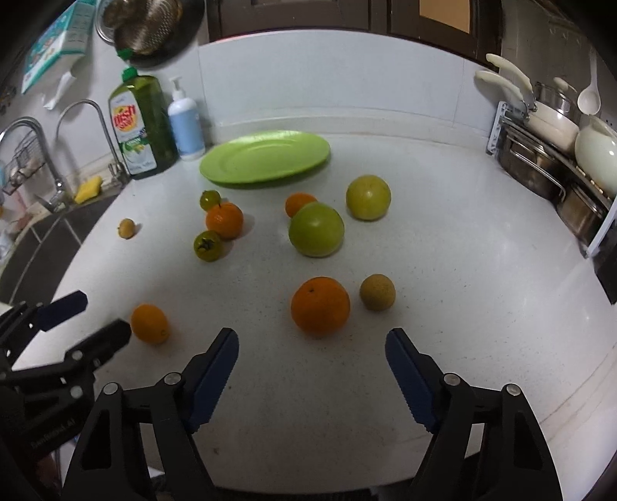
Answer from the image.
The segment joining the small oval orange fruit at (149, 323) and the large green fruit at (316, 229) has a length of sixteen centimetres.
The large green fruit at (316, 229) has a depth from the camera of twenty centimetres.
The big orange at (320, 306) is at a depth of fifteen centimetres.
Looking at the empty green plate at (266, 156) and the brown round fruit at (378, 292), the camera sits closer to the brown round fruit.
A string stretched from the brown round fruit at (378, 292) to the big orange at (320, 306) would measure five centimetres.
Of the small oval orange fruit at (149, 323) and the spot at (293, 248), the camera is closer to the small oval orange fruit at (149, 323).
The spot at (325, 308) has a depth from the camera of fifteen centimetres.
